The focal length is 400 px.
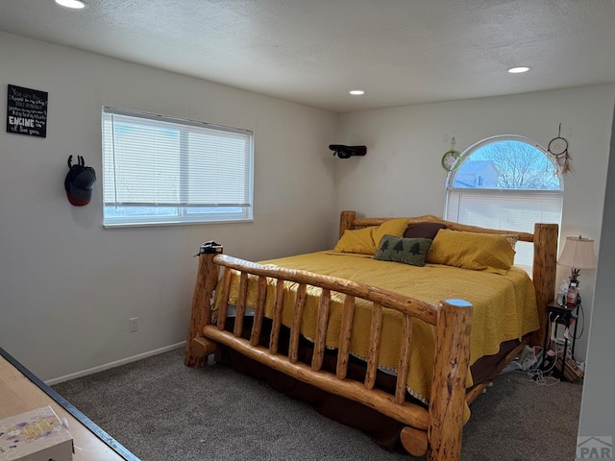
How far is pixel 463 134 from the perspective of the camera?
3.83 m

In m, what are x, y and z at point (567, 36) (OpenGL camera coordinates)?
(1.42, 1.05, -2.19)

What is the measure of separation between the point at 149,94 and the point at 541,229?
129 inches

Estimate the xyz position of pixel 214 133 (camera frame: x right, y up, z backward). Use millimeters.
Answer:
(-818, 852, -3545)

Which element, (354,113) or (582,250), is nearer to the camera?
(582,250)

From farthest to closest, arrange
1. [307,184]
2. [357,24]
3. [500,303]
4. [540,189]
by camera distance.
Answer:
[307,184] → [540,189] → [500,303] → [357,24]

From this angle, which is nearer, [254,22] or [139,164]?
[254,22]

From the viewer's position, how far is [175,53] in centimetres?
270

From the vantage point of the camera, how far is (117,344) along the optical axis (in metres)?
3.04

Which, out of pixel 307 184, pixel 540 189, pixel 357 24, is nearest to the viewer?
pixel 357 24

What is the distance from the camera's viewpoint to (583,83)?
309cm

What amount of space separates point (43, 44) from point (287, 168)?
89.4 inches

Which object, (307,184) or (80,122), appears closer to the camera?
(80,122)

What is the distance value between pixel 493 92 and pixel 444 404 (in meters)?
2.79

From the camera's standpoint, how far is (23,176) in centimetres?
252

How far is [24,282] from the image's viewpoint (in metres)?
2.57

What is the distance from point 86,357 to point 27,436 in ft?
7.79

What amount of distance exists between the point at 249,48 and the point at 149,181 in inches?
51.5

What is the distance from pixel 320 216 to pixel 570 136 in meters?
2.50

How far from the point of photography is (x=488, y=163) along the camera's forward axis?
3.79 m

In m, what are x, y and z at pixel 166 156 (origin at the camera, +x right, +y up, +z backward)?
(-1.13, 0.60, -3.24)

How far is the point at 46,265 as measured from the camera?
2.65 meters

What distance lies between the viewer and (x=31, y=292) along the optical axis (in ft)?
8.52
